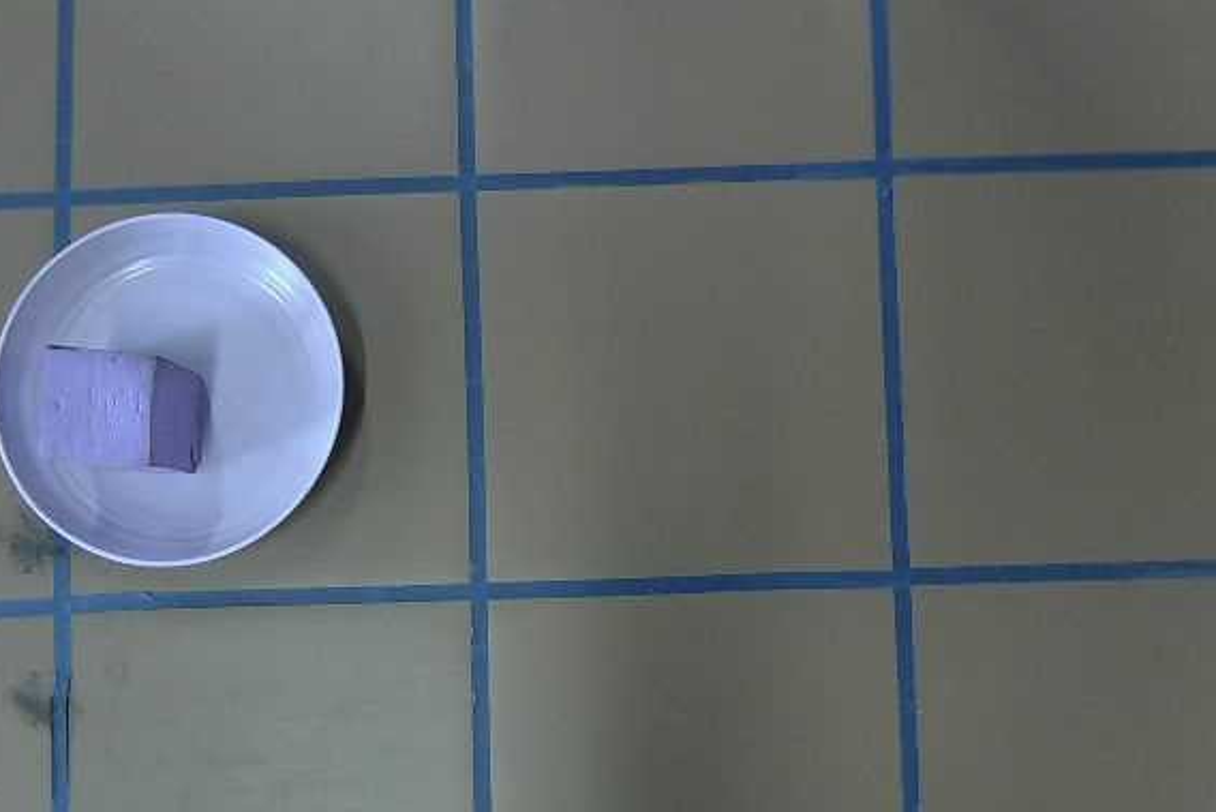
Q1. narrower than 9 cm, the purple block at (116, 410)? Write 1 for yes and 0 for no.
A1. 1

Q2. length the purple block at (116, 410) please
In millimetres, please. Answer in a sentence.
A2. The real-world length of the purple block at (116, 410) comes to approximately 81 mm.

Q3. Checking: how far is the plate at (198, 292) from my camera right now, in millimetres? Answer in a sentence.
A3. The plate at (198, 292) sits 577 mm from the camera.

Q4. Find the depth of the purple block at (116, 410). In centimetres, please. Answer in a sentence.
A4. The purple block at (116, 410) is at a depth of 50.9 cm.

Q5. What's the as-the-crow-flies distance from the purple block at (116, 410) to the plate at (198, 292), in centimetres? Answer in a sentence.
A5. The real-world distance between the purple block at (116, 410) and the plate at (198, 292) is approximately 10.3 cm.

